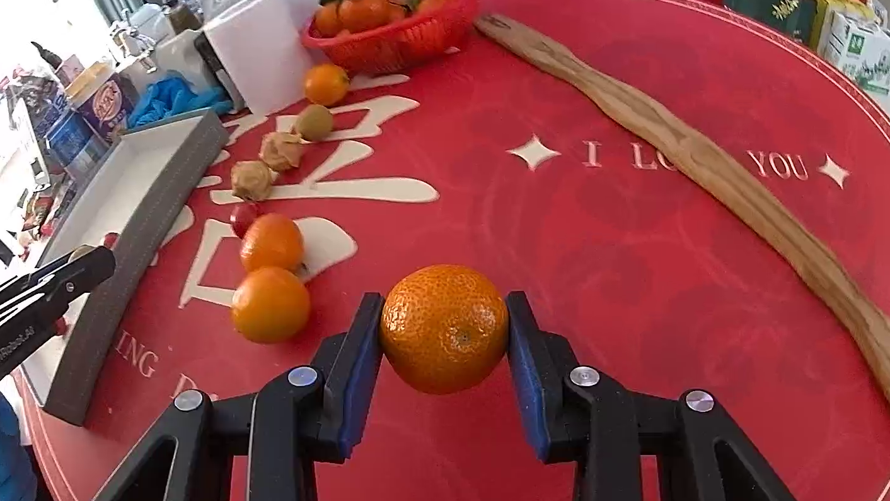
### Trimming the image upward from its lower edge, which of the small tan round fruit @ <312, 125> or the orange @ <445, 316> is the first to be trimmed off?
a) the small tan round fruit b) the orange
b

### A robot must reject the incorrect claim about distance to the camera. Which does it reject: the small tan round fruit @ <312, 125> is nearer or the orange @ <445, 316> is nearer?
a) the small tan round fruit is nearer b) the orange is nearer
a

